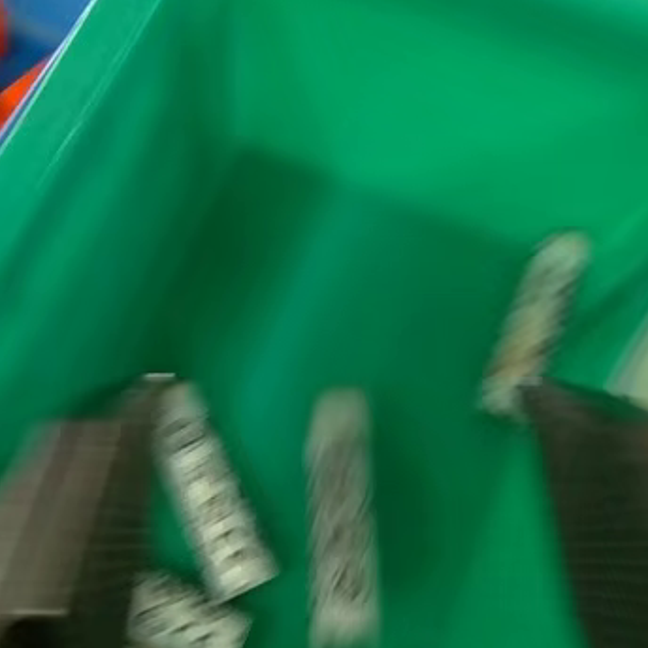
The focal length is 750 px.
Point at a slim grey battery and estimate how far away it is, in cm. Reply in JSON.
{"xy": [213, 511], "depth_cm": 17.4}
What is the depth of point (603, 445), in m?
0.08
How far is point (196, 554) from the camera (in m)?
0.17
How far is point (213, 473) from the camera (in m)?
0.18
